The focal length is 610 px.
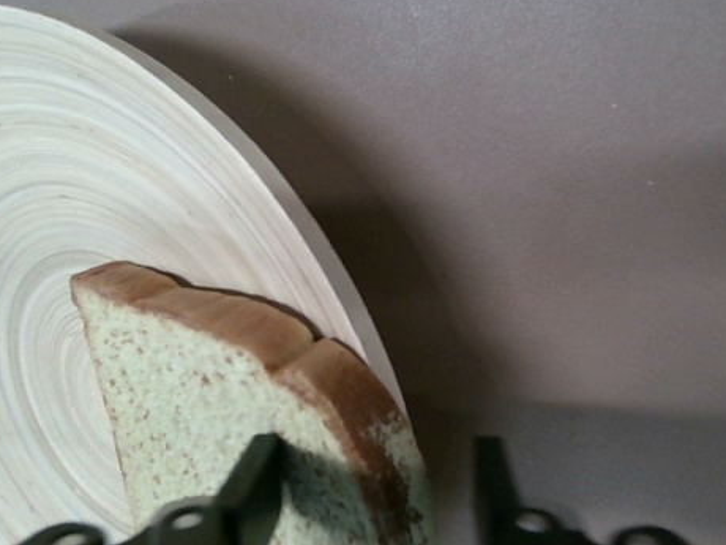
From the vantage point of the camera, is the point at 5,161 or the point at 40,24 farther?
the point at 5,161

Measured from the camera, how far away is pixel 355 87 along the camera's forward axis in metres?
0.179

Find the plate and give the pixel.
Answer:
(26, 261)

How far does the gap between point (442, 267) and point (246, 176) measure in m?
0.062

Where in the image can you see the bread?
(229,403)

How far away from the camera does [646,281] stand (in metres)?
0.153

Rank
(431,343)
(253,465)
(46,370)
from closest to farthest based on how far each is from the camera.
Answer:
(253,465)
(431,343)
(46,370)

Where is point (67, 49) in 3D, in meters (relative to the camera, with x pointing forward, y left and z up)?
(0.177, 0.083, 0.063)

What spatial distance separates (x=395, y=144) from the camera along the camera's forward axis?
178 millimetres

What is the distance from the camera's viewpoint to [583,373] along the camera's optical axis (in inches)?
6.66

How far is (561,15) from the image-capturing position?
145 mm

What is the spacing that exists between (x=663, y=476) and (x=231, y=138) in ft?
0.491

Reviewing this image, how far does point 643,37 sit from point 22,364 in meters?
0.274

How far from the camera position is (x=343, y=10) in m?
0.174

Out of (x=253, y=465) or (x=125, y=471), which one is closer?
(x=253, y=465)

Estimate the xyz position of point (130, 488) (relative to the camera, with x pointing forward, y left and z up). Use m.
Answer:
(0.239, 0.086, -0.080)

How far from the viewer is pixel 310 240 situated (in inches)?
6.04

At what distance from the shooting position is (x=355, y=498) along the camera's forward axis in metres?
0.141

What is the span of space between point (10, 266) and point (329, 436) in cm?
18.3
